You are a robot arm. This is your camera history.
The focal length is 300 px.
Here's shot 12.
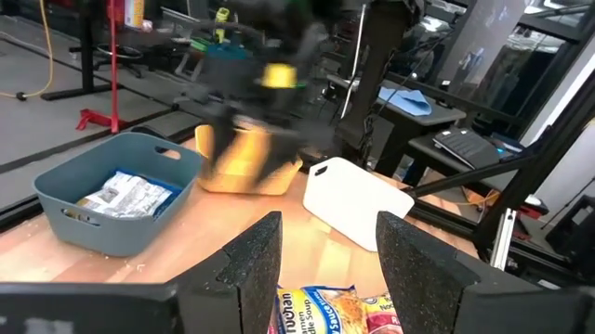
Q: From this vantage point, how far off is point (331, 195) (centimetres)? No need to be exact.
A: 58
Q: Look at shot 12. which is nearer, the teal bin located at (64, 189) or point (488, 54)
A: teal bin located at (64, 189)
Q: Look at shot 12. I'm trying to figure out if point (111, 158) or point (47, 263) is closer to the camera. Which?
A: point (47, 263)
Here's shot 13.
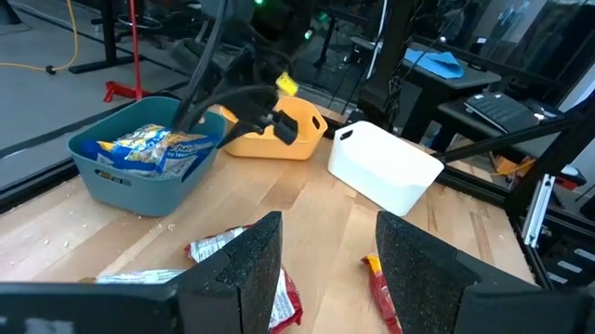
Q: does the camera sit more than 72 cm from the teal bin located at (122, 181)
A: No.
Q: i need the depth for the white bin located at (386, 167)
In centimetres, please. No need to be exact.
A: 55
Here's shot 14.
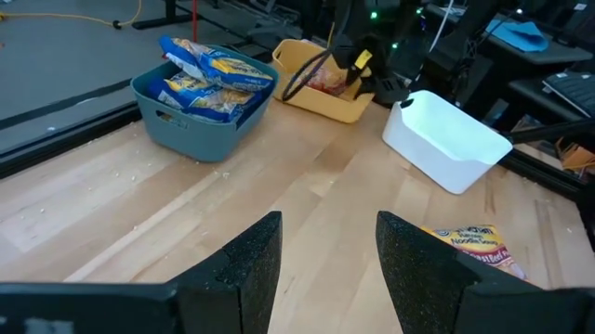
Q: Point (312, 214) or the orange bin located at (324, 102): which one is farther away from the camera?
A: orange bin located at (324, 102)
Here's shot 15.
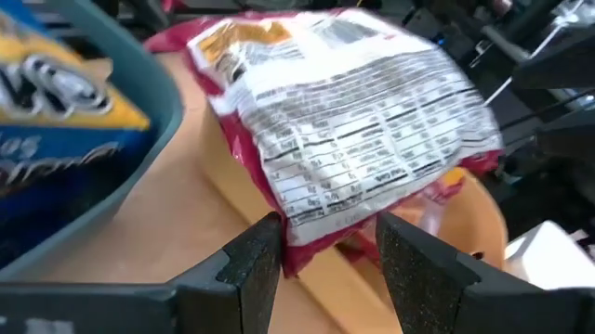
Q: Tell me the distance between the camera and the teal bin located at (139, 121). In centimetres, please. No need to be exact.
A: 10
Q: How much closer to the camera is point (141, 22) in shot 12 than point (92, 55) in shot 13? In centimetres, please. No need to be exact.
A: 69
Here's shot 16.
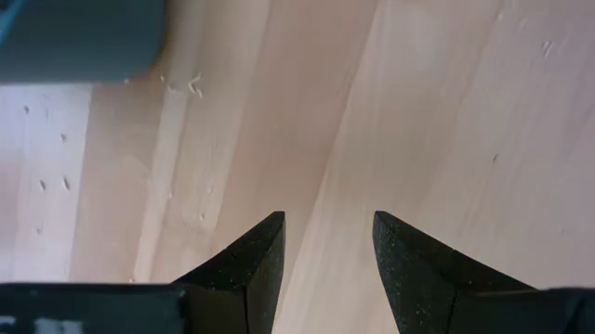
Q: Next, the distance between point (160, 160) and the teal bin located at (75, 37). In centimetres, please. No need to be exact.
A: 8
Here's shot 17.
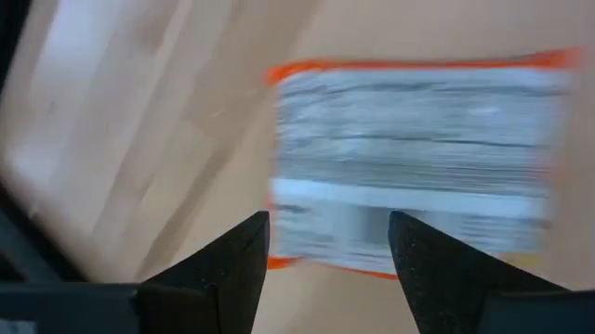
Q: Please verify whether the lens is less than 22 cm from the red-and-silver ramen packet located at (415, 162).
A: Yes.
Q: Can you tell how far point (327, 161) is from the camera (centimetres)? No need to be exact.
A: 19
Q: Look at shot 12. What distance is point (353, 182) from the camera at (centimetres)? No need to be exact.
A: 66
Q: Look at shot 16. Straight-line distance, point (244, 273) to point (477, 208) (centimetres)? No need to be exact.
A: 12
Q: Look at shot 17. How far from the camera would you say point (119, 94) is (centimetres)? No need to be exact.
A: 25
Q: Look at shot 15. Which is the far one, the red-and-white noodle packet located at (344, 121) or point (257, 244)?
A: red-and-white noodle packet located at (344, 121)
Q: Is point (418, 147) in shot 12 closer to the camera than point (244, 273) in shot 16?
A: No.
